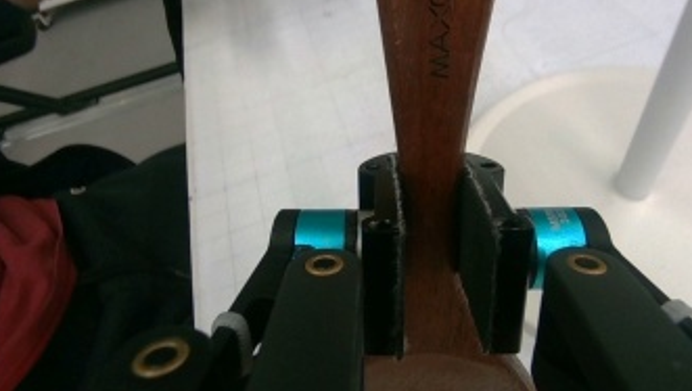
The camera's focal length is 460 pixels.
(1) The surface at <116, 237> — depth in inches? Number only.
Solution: 17.6
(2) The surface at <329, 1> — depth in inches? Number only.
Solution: 17.8
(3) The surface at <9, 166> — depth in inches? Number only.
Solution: 20.8
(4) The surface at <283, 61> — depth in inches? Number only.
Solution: 16.1
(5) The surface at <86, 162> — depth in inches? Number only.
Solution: 23.1
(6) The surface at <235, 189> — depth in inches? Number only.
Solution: 13.0
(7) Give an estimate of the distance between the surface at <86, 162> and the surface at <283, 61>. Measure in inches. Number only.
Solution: 12.9
